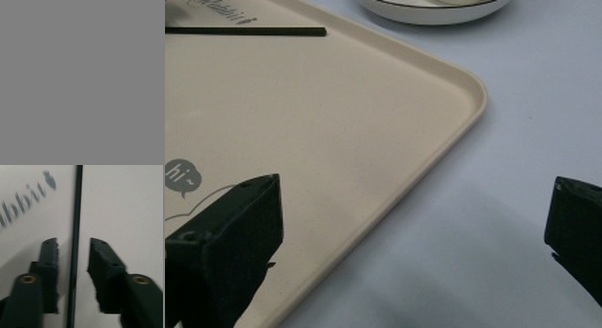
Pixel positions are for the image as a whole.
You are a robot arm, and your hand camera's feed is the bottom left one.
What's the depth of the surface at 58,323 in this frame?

0.113 m

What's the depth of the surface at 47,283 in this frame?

0.074 m

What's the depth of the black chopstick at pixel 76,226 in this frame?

0.144 m

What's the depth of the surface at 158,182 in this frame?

0.199 m

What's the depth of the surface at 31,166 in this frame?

0.152 m

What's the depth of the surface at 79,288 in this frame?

0.126 m

